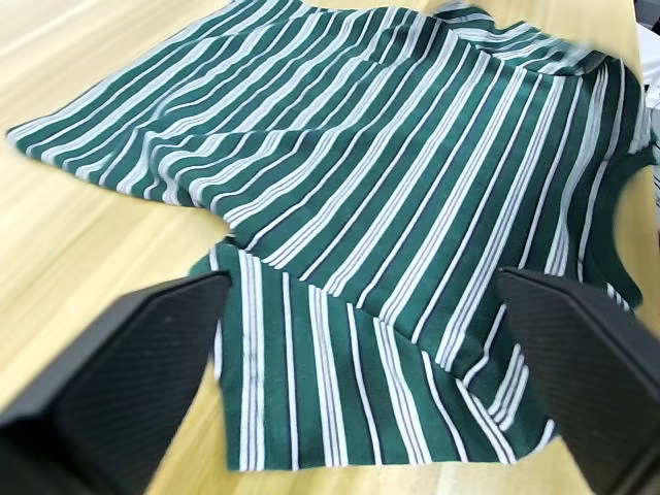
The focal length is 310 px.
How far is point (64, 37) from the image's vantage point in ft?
1.066

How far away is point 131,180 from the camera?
22.9 cm

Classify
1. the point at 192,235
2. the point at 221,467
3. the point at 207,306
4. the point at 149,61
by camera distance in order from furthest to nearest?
the point at 149,61
the point at 192,235
the point at 221,467
the point at 207,306

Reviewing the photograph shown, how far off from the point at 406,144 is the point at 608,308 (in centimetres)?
21.9

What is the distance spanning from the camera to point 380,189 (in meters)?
0.230

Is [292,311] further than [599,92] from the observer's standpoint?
No

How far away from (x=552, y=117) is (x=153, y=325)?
0.332 m

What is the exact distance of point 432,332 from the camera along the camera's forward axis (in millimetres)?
177

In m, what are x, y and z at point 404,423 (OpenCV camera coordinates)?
(0.033, 0.078, 0.155)

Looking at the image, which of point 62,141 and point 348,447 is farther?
point 62,141

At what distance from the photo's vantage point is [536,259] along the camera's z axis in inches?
7.86

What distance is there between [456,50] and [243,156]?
0.781ft

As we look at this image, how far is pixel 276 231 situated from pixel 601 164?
25.2 cm

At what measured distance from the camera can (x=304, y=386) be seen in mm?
163

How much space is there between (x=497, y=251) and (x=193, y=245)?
0.656ft

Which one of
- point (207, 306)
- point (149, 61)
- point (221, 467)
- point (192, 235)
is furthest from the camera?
point (149, 61)

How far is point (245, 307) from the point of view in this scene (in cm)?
18.1

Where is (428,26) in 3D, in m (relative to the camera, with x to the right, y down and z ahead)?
(0.089, -0.238, 0.311)

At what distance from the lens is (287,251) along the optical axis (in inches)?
7.88

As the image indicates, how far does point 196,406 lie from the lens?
162 mm

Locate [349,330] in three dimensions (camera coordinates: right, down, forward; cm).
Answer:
(0.6, 3.7, 17.8)

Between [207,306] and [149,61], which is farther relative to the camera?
[149,61]

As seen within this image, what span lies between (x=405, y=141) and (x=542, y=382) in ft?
0.724
